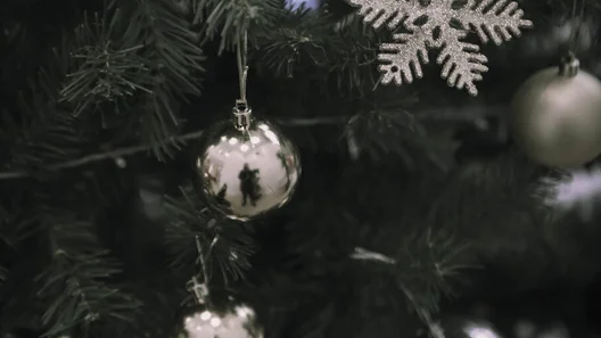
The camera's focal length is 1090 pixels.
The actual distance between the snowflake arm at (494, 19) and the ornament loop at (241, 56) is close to 6.2 inches.
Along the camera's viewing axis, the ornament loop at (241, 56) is 26.6 inches out.
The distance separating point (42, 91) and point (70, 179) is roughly 3.2 inches.
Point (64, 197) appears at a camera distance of 30.5 inches.
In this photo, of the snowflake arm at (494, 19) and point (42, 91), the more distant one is point (42, 91).
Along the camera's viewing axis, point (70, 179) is 30.7 inches out.
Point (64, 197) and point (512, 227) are 13.1 inches apart.
